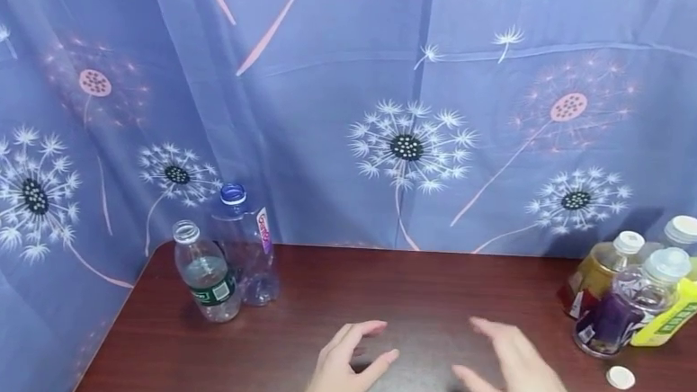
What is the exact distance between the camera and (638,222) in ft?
2.184

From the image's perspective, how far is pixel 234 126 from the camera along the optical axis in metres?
0.589

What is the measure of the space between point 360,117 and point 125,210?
16.41 inches

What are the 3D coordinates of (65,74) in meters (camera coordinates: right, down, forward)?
(-0.361, -0.172, 0.555)

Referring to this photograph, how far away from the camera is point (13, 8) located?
48.0cm

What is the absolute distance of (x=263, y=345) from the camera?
0.645 metres

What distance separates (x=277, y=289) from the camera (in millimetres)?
718

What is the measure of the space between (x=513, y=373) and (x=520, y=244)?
360 mm

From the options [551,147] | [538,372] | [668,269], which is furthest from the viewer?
[551,147]

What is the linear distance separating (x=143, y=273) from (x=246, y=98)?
1.379 ft

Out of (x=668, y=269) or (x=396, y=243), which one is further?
(x=396, y=243)

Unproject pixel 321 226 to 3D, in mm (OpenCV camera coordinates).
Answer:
(-47, 60, 744)

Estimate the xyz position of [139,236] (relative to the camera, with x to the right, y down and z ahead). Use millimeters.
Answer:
(-366, 80, 743)

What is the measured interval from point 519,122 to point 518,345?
0.300m

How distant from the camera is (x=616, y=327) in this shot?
0.558 meters

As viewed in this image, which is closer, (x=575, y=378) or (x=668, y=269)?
(x=668, y=269)

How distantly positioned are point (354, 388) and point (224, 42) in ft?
1.498

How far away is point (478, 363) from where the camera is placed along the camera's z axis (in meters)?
0.619

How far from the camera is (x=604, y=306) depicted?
56.9 cm

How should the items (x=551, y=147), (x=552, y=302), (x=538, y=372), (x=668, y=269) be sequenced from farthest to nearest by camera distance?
(x=552, y=302) > (x=551, y=147) > (x=668, y=269) > (x=538, y=372)

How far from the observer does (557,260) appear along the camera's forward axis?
0.781 meters

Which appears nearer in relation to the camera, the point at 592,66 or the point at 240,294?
the point at 592,66

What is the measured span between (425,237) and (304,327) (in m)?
0.264
